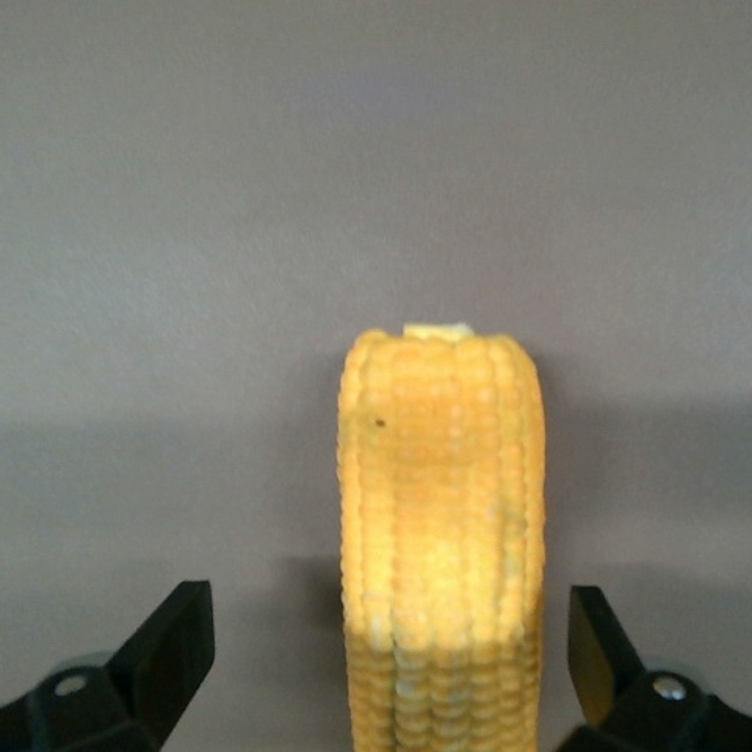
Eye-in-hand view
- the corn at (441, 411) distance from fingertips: 2.6 in.
